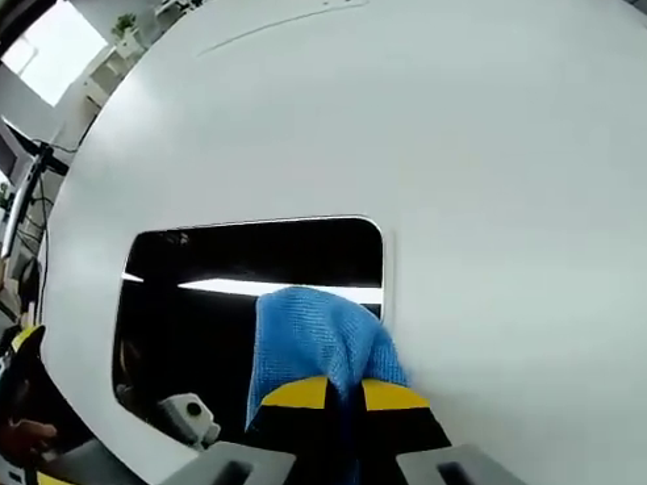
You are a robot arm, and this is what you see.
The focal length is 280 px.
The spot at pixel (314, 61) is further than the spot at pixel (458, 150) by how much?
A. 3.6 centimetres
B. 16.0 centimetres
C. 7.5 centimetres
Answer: C
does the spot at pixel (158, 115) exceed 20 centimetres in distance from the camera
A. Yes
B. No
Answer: A
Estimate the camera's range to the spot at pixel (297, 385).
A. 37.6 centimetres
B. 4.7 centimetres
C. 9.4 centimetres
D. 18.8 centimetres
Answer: C
